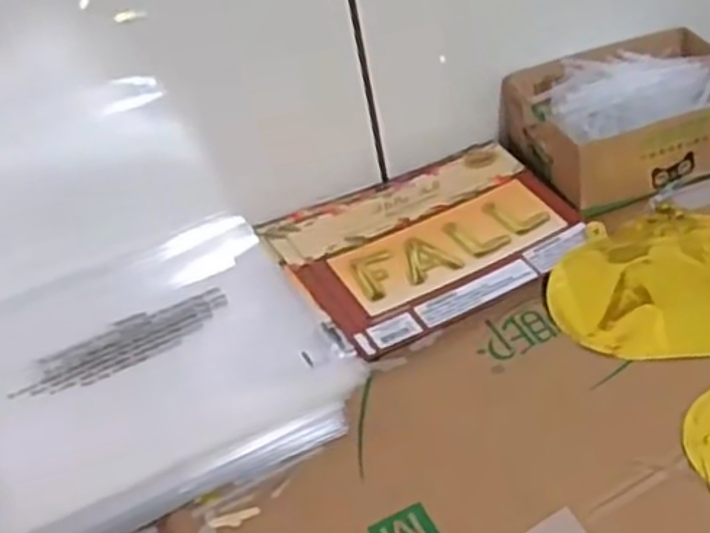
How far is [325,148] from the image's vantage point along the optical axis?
2.372 feet

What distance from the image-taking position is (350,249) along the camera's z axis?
27.24 inches

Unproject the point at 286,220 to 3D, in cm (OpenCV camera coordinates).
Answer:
(-4.8, -3.6, 73.5)

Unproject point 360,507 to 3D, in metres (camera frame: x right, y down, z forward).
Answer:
(0.006, 0.141, 0.529)

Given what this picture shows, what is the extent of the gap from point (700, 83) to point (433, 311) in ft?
0.984

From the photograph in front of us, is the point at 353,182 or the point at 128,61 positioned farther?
the point at 353,182

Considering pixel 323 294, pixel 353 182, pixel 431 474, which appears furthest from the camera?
pixel 353 182

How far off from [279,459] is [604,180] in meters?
0.316

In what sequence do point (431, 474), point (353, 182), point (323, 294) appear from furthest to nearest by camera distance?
point (353, 182) → point (323, 294) → point (431, 474)

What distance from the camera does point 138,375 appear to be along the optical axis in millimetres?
612

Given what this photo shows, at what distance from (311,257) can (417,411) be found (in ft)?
0.544

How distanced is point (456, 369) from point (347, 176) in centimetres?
21.2

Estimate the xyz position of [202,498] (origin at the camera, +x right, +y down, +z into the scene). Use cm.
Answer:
(-8.4, 13.7, 55.5)

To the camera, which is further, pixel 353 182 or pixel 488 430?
pixel 353 182

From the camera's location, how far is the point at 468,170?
744 millimetres

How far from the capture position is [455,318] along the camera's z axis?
2.060ft

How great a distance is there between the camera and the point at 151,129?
688 millimetres

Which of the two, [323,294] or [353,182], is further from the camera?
[353,182]

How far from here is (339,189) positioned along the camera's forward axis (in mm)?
744

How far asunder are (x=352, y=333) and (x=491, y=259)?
0.388ft

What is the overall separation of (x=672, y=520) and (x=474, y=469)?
0.123 meters

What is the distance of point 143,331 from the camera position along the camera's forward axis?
642 mm

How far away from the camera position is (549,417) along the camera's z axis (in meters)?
0.550
